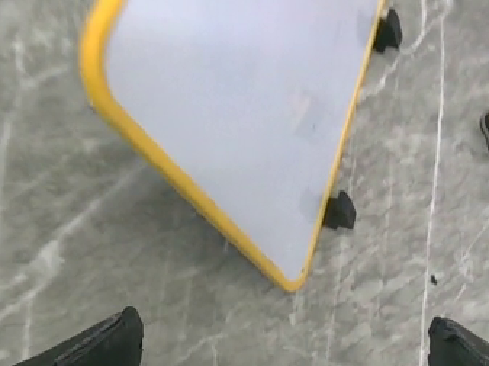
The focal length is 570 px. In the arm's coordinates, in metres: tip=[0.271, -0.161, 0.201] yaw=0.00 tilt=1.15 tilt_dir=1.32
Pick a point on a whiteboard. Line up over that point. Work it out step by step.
Whiteboard: at (235, 16)
Where the gripper would land: (124, 350)
Offset right in the image: about 0.009 m
Offset up in the image: about 0.136 m
Image right, in the arm's axes = (cos(yaw), sin(yaw)) = (cos(0.00), sin(0.00)) = (1.000, 0.000)
Image up, in the arm's axes = (-sin(yaw), cos(yaw)) = (0.000, 1.000)
Move = offset right * image right + offset up * image up = 0.009 * (1.000, 0.000) + 0.136 * (0.000, 1.000) = (0.009, 0.136) m
Goal = tip + move = (0.271, -0.161) + (0.009, 0.136) = (0.280, -0.025) m
Distance to move = sqrt(0.009^2 + 0.136^2) = 0.136 m
Lined up before moving (within 0.02 m)? 0.136 >= 0.02, so no
